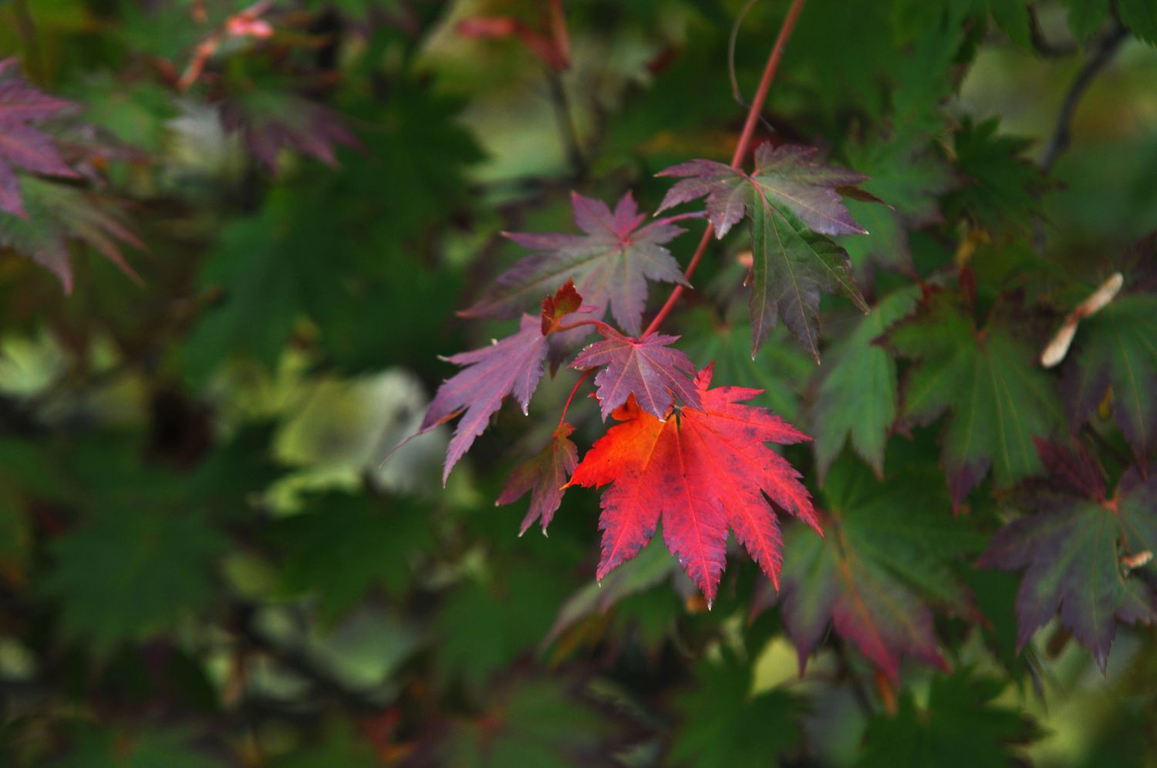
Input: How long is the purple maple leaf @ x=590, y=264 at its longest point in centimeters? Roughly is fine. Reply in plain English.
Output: Probably 6 centimeters.
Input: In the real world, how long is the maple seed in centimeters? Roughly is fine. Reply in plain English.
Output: I'd guess 3 centimeters.
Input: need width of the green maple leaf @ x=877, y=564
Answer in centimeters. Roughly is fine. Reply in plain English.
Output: About 7 centimeters.
